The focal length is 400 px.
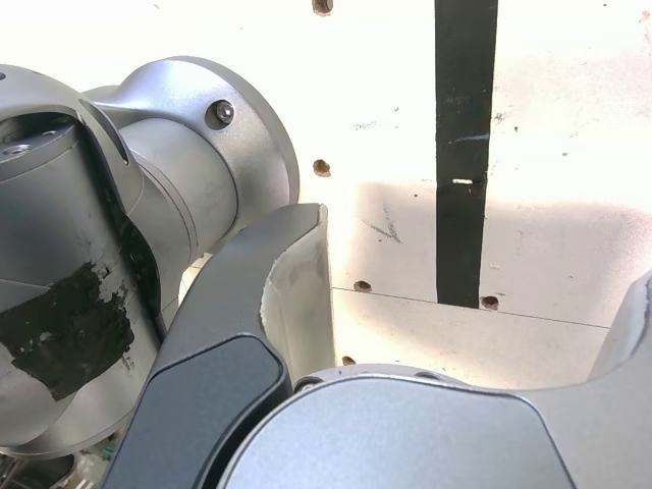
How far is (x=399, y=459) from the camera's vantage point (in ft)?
0.163

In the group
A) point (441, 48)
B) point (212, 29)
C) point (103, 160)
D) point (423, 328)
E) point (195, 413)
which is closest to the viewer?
point (195, 413)

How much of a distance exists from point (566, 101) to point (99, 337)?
17.3cm

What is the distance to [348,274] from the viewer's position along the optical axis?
0.217 metres

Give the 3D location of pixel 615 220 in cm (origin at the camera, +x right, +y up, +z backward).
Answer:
(11.2, 0.9, -15.1)

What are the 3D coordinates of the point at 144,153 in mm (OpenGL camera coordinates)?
(-69, 35, -153)

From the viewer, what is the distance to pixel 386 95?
0.514ft

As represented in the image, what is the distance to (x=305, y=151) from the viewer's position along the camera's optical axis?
0.604 ft

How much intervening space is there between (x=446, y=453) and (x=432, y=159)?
13.3 cm

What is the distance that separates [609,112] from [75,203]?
17.0cm

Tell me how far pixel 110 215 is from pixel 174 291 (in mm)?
42

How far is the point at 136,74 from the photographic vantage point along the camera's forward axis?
0.181 meters

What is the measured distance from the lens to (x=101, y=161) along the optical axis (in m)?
0.117

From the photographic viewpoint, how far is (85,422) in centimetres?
13.1

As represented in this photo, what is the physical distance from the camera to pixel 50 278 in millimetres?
107

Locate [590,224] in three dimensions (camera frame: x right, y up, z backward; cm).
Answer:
(10.5, 0.8, -15.5)

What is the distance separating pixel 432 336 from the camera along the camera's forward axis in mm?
219

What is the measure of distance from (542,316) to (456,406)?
0.517 feet

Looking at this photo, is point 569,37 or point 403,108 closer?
point 569,37

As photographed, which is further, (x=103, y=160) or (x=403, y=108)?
(x=403, y=108)

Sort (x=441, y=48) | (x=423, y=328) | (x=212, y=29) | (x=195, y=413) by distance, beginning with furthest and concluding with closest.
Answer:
(x=423, y=328) > (x=212, y=29) > (x=441, y=48) > (x=195, y=413)

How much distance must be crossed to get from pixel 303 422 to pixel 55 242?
0.294ft

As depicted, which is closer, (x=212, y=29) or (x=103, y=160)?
(x=103, y=160)
